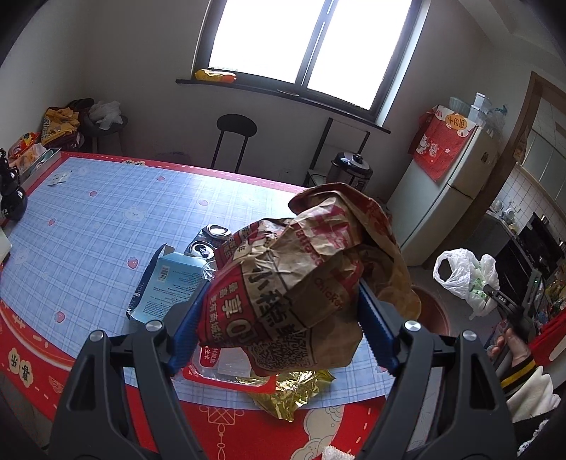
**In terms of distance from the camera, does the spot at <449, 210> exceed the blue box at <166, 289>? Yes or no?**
yes

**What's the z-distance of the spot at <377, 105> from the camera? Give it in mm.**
The depth is 1481 mm.

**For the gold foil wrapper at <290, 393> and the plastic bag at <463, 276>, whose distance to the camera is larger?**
The plastic bag is further away.

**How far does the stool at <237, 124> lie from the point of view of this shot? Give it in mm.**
Estimated at 1143 mm.

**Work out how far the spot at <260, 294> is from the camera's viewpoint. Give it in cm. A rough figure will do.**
8 cm or so.

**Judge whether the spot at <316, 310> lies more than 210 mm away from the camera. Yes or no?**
no

